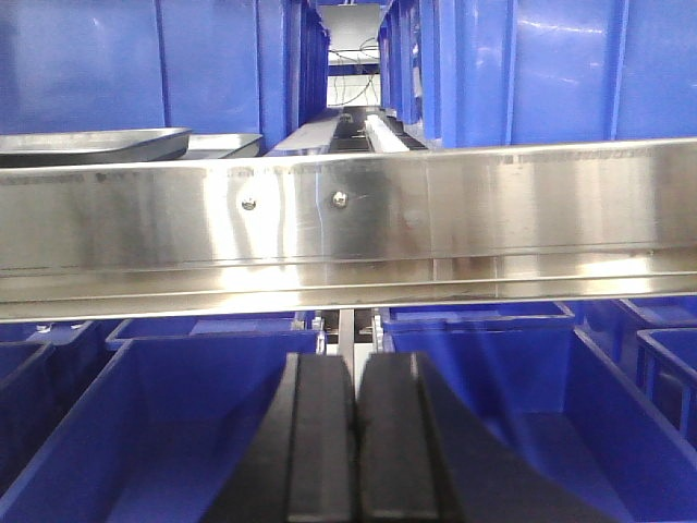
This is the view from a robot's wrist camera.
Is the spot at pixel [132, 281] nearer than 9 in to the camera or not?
no
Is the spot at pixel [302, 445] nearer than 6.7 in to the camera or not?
yes
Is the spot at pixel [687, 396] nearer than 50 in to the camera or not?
yes
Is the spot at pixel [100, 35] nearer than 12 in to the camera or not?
no
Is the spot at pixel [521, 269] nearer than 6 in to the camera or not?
no
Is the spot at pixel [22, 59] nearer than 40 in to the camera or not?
yes
